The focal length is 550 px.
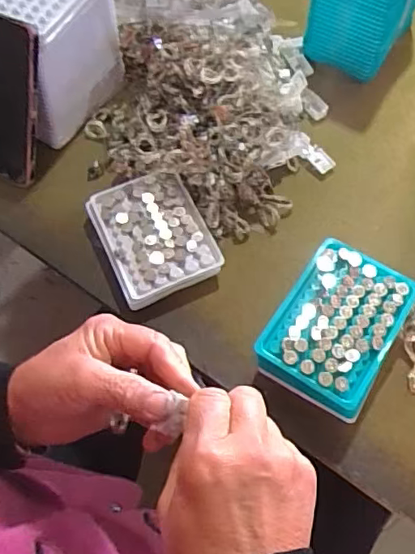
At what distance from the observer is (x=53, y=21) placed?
0.538m

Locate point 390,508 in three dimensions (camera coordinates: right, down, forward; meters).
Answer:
(0.148, 0.187, 0.446)

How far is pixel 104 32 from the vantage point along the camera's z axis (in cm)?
60.5

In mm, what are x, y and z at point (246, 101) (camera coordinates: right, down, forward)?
(41, -181, 562)

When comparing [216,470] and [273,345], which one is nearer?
[216,470]

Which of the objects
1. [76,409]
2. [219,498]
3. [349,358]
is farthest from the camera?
[349,358]

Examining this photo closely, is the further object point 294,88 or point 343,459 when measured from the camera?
point 294,88

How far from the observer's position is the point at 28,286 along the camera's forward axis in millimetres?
1354

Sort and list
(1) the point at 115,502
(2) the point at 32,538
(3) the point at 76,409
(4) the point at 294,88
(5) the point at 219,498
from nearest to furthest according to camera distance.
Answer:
(5) the point at 219,498 → (2) the point at 32,538 → (3) the point at 76,409 → (1) the point at 115,502 → (4) the point at 294,88

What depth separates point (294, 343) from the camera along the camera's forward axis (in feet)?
1.514

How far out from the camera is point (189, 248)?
0.534m

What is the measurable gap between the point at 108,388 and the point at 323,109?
0.422 m

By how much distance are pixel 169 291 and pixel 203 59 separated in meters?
0.253

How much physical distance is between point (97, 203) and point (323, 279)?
0.242 metres

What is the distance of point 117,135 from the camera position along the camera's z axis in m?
0.622

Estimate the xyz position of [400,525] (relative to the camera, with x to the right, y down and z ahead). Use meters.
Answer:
(0.352, 0.451, 1.001)

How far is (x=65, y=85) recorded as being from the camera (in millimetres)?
582

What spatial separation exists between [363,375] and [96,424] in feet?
0.698

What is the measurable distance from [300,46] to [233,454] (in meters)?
0.538

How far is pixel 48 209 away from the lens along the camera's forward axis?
0.598 m

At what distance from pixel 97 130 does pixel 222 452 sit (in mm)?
447

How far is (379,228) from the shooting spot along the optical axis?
0.562m

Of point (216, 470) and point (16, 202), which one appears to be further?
point (16, 202)
